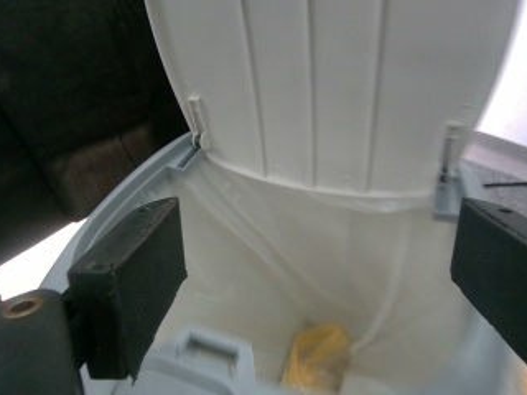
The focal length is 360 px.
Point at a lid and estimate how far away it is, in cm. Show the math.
Position in the image: (326, 84)
Edges: (178, 98), (486, 98)
Size in the image = 486 − 178 = 308 px
Physical size ≈ 16.2 cm
Distance from the camera = focal length × physical size ÷ size in the image = 360 × 16.2 ÷ 308 = 18.9 cm
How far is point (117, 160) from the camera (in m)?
1.220
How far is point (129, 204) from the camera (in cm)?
19.3
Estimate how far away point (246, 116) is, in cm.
20.6
